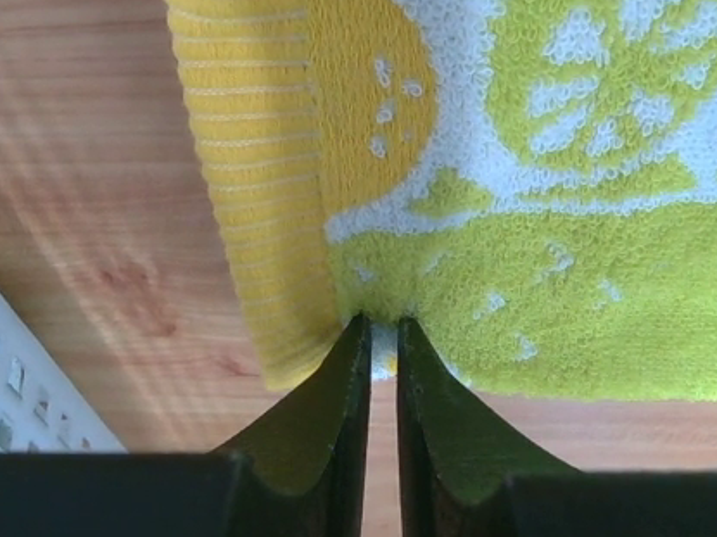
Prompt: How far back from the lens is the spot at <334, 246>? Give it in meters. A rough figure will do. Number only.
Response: 0.13

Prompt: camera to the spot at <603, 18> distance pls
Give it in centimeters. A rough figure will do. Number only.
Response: 10

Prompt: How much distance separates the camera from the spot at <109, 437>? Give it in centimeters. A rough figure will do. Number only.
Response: 18

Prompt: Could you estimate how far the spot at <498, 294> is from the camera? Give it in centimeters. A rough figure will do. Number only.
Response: 14

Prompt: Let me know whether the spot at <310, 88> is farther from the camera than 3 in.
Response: Yes.

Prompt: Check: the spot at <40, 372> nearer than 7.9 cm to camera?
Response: No.

